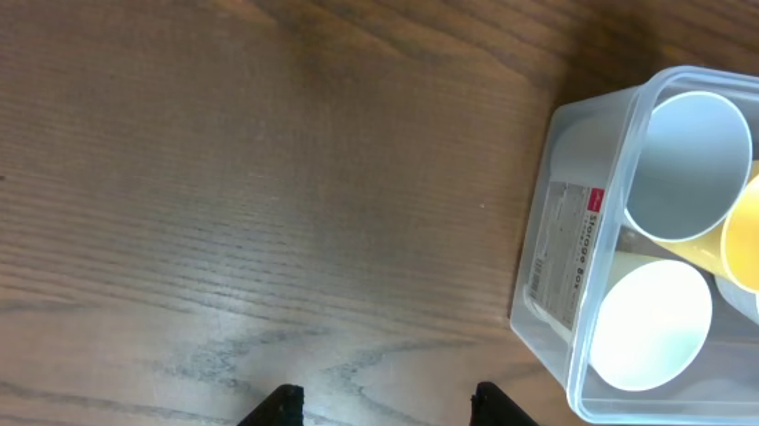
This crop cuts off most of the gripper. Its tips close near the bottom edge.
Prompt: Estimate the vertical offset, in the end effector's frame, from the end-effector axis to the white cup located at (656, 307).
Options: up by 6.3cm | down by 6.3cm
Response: down by 6.3cm

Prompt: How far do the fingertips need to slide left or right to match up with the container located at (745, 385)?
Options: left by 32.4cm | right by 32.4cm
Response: right by 32.4cm

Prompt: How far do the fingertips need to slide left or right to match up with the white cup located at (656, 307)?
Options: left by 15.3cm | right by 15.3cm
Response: right by 15.3cm

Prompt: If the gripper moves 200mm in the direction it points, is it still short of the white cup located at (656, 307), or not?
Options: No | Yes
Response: No

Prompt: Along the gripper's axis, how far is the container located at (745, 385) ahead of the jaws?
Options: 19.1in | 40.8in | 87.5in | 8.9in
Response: 8.9in

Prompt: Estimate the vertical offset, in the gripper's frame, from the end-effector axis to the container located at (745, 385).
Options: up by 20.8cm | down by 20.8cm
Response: down by 20.8cm

